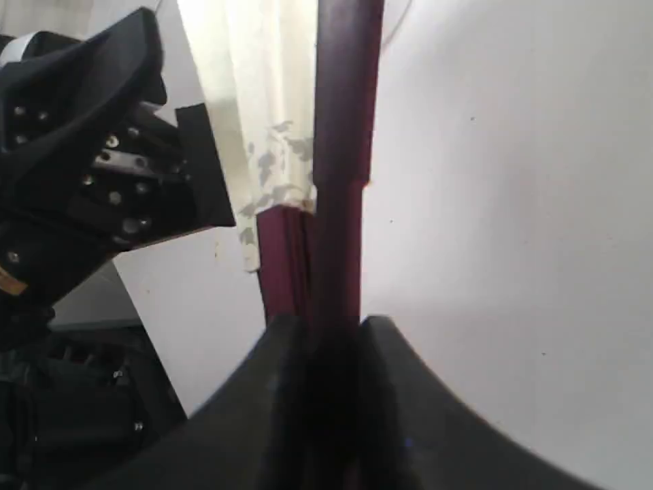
camera depth of point (651, 158)	24 cm
lens-to-point (454, 455) distance	7 cm
point (446, 286) distance from lens	32 cm
foreground pick, point (644, 163) vs point (147, 310)	Point (644, 163)
range to point (126, 299)	70 cm
camera depth of point (22, 220)	21 cm
spatial distance point (644, 163) to point (147, 310)	52 cm
distance between point (126, 299) and point (651, 158)	59 cm
